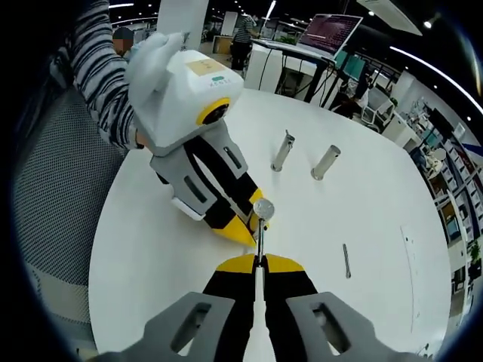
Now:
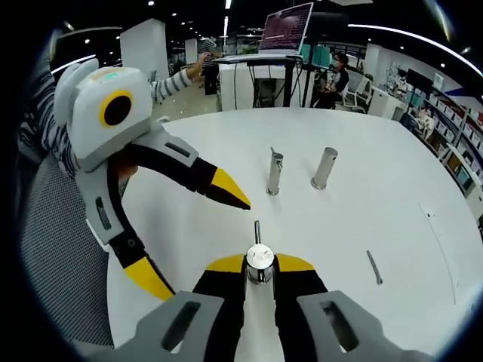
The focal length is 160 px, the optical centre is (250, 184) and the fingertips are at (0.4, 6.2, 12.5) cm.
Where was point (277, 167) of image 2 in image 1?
[287, 147]
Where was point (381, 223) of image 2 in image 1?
[361, 227]
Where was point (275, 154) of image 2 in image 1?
[289, 136]
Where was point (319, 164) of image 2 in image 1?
[322, 158]
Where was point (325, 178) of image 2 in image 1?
[324, 171]
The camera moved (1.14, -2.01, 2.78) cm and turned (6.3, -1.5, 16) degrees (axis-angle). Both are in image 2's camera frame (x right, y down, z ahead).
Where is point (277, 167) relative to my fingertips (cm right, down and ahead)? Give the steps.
Match in image 1: (287, 147)
Lens distortion: too large to triangulate
Depth ≈ 18.7 cm
Right of the camera = (x - centre x) × depth / focal length = (277 - 250) × 18.7 / 160 = 3.2 cm
Down from the camera = (y - centre y) × depth / focal length = (167 - 184) × 18.7 / 160 = -2.0 cm
Offset = (right, down, depth) - fingertips = (3.2, -2.0, 18.7) - (0.4, 6.2, 12.5) = (2.8, -8.2, 6.2) cm
Between the fingers? no
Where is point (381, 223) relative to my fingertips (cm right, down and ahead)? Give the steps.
Match in image 1: (361, 227)
Lens distortion: too large to triangulate
Depth ≈ 18.2 cm
Right of the camera ≈ 20.3 cm
Down from the camera ≈ 6.1 cm
Offset = (right, down, depth) - fingertips = (20.3, 6.1, 18.2) - (0.4, 6.2, 12.5) = (19.9, -0.1, 5.7) cm
Between the fingers? no
